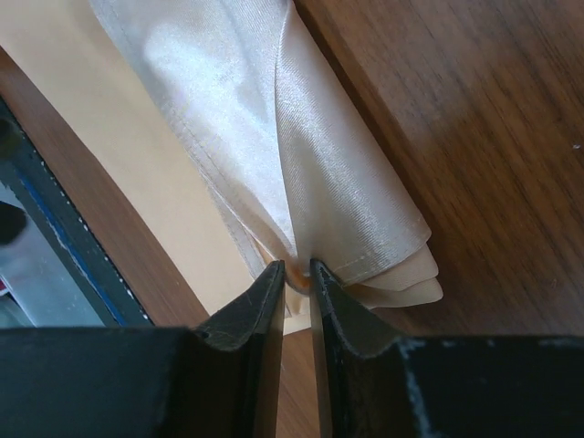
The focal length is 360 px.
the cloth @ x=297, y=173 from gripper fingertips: 4.3 centimeters.
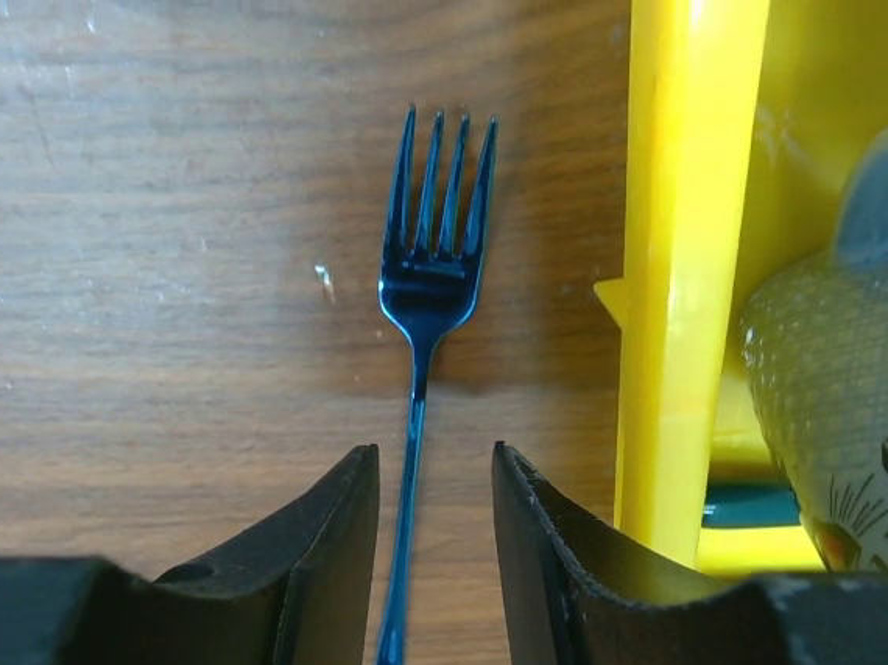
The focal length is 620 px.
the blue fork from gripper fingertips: 4.1 centimeters.
